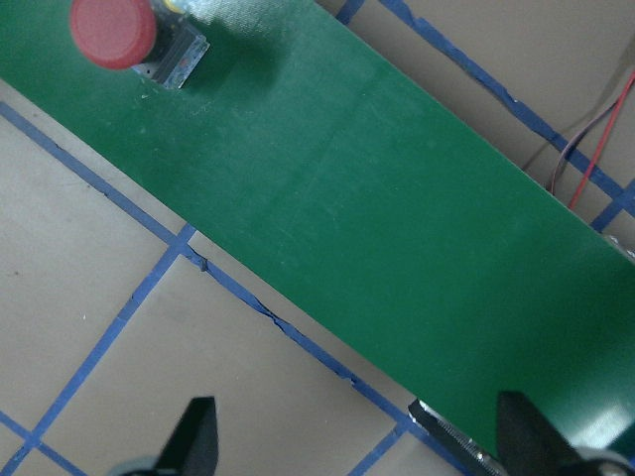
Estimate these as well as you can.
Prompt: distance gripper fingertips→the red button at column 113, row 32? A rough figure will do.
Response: The gap is 19 cm.

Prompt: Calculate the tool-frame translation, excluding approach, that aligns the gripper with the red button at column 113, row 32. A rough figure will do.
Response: It's 10 cm to the left and 14 cm up in the gripper's frame.

